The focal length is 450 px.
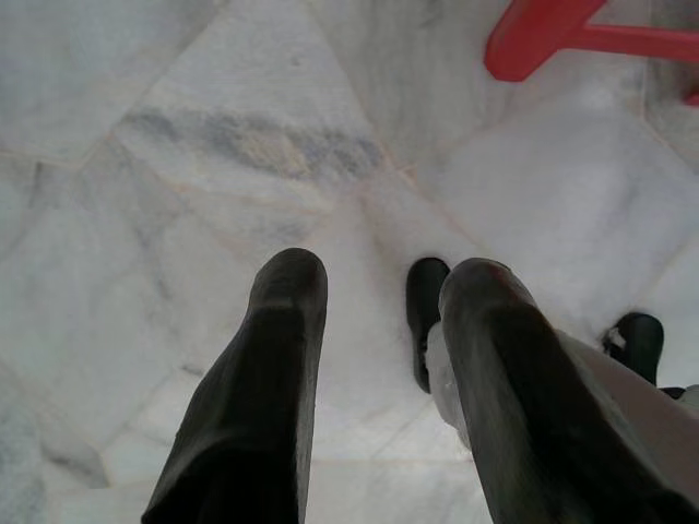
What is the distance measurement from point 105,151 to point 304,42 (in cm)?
34.6

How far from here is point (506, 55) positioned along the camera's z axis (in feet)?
1.912

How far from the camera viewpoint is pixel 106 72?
67.2 cm

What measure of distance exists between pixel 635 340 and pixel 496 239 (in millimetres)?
242

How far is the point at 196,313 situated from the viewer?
687 millimetres

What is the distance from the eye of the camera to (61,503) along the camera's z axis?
72.3 cm

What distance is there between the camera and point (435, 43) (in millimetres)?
641

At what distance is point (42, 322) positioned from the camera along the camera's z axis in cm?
70.7

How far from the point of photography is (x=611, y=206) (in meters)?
0.642

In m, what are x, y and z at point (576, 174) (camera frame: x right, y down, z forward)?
(0.328, -0.128, 0.642)

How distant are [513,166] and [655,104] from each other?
0.221 meters

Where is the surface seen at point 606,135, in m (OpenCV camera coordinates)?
(0.371, -0.182, 0.637)

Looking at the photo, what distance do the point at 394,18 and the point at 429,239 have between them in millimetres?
328

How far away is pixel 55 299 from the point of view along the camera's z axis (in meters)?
0.702
